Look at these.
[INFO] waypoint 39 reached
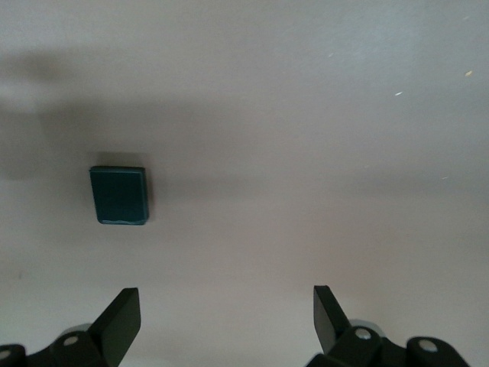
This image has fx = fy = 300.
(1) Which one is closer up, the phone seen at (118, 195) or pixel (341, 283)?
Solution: The phone seen at (118, 195).
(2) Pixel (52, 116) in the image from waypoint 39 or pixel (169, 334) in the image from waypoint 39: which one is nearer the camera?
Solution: Pixel (52, 116) in the image from waypoint 39.
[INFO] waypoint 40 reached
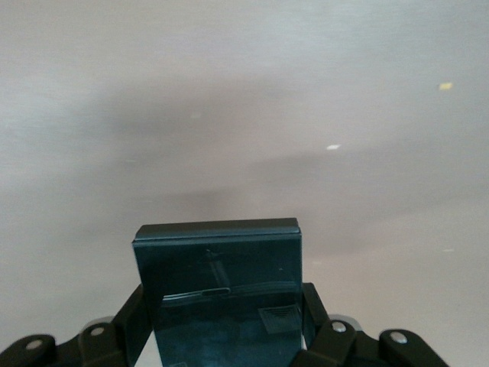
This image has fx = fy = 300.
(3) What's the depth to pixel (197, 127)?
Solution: 0.202 m.
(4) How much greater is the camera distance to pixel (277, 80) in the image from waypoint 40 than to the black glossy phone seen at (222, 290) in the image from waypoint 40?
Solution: 0.065 m.
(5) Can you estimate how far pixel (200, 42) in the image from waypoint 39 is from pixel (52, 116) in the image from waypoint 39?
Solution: 0.217 m.
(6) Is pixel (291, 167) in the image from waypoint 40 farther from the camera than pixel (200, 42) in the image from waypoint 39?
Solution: No.
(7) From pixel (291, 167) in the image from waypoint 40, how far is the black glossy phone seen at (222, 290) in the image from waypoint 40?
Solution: 0.112 m.
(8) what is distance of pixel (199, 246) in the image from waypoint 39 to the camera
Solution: 0.447 m.
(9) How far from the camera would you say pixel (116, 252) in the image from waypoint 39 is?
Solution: 0.454 m.
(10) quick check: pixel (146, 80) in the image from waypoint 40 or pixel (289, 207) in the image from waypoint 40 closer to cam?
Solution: Pixel (146, 80) in the image from waypoint 40.
